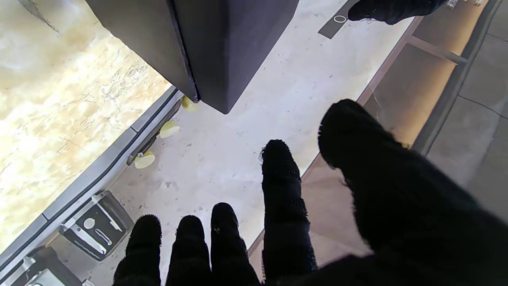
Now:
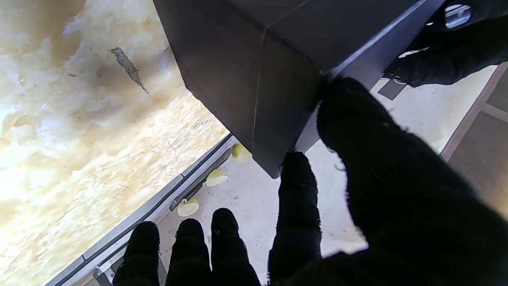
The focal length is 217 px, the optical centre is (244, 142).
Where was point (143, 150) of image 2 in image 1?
[74, 99]
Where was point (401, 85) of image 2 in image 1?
[340, 23]
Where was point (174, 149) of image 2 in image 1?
[112, 99]
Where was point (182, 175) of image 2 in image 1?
[134, 130]
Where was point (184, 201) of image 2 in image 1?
[140, 154]
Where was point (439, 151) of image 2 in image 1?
[366, 83]
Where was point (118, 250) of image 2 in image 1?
[80, 207]
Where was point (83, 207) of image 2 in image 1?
[24, 162]
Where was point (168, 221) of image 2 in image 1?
[127, 175]
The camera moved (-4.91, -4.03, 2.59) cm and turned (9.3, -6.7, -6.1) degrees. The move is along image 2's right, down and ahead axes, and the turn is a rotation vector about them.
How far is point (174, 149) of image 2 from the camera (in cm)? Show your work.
Same point in image 1: (112, 99)
Lens distortion: small
With the camera's turn undone = (112, 99) rotated by (-9.3, 6.7, 6.1) degrees = (150, 125)
Shift in x = 150 - 174 = -24 px
Pixels from centre = 150 - 244 = -94 px
Depth = (focal length · move right - pixels from centre · move ahead) / shift = (217 · (-4.91) - (-94) · 2.59) / (-24) = (-1065.47 - (-243.46)) / (-24) = -822.01 / (-24) = 34.3 cm
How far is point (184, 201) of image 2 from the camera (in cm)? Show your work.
Same point in image 1: (140, 154)
Lens distortion: small
With the camera's turn undone = (140, 154) rotated by (-9.3, 6.7, 6.1) degrees = (166, 179)
Shift in y = 179 - 201 = -22 px
Pixels from centre = 179 - 142 = 37 px
Depth = (focal length · move down - pixels from centre · move ahead) / shift = (217 · (-4.03) - 37 · 2.59) / (-22) = (-874.51 - 95.83) / (-22) = -970.34 / (-22) = 44.1 cm
